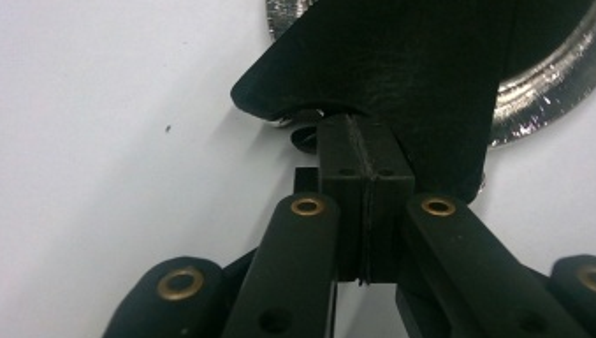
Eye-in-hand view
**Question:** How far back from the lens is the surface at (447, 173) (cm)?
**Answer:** 9.5 centimeters.

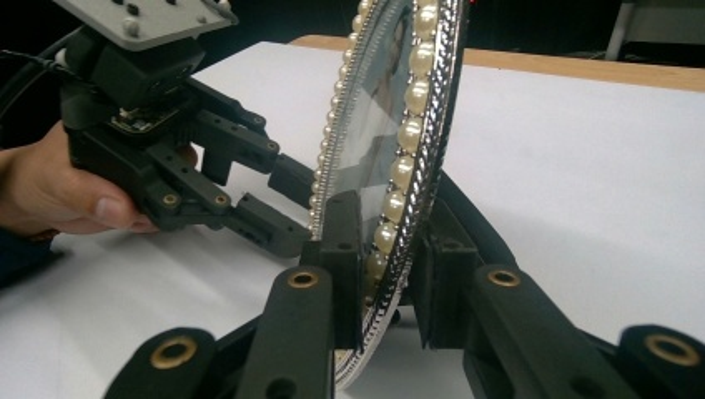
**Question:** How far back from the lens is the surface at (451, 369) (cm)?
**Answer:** 16.8 centimeters.

